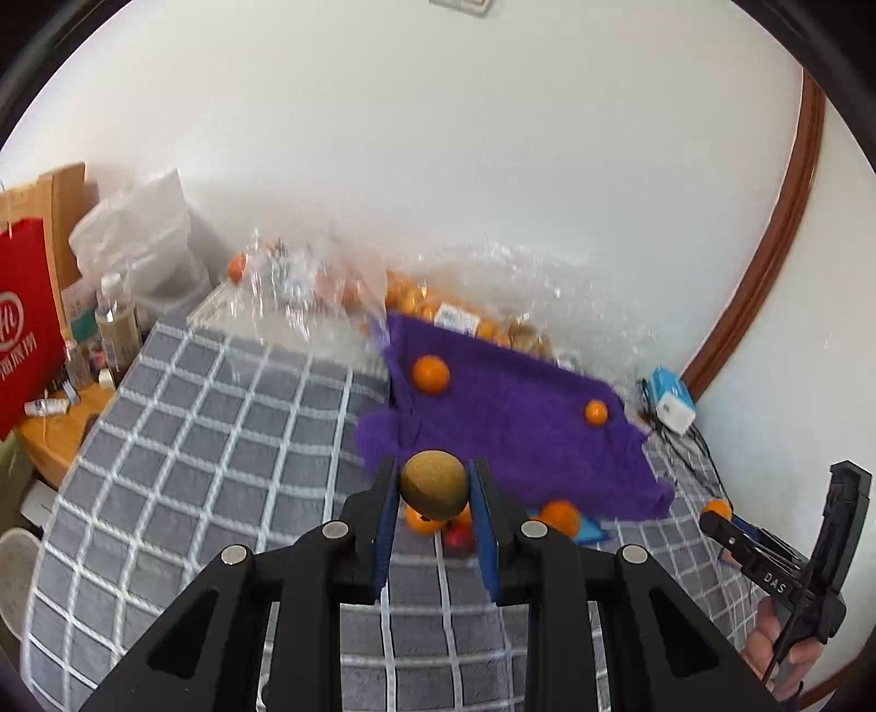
<question>Would a ruler show the orange located at column 430, row 374 as wider than 3 inches? Answer in JSON.</question>
<answer>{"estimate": false}</answer>
<question>Find the real distance, not the image one, between the orange located at column 430, row 374 and the purple towel located at column 512, row 409. I need it in inches. Answer in JSON.</question>
<answer>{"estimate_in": 4.4}</answer>
